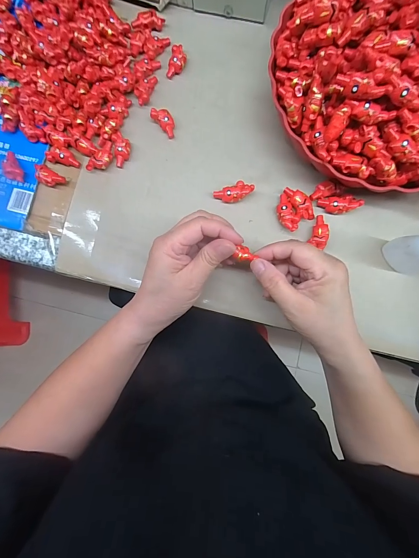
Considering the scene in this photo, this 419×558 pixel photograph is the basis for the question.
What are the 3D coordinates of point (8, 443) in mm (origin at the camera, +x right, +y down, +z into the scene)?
(-190, 155, 255)

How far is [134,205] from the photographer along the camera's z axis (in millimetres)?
300

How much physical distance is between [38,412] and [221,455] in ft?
0.59

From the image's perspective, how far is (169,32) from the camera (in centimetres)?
32.7

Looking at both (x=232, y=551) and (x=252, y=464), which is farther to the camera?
(x=252, y=464)

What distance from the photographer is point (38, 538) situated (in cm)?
17.7

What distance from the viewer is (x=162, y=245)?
0.23 m

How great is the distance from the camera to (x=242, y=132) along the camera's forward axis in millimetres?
306

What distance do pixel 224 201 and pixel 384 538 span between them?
0.982ft

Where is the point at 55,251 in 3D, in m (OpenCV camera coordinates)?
(-0.174, -0.031, 0.304)

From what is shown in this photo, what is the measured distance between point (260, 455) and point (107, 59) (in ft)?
1.36

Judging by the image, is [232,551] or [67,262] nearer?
[232,551]

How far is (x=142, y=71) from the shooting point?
0.31 m

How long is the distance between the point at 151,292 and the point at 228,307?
0.09 metres

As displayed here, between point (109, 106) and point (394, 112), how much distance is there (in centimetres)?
28.1

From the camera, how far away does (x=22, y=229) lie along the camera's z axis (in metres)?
0.30

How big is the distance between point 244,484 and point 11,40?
502 mm

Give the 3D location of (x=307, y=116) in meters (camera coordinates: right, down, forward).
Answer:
(0.089, -0.148, 0.246)

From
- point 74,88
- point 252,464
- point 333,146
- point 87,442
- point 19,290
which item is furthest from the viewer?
point 19,290

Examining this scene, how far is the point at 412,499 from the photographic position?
22.8cm

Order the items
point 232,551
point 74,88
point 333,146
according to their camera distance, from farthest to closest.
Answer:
point 74,88, point 333,146, point 232,551

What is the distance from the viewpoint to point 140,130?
0.31 meters

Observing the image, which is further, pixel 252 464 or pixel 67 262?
pixel 67 262
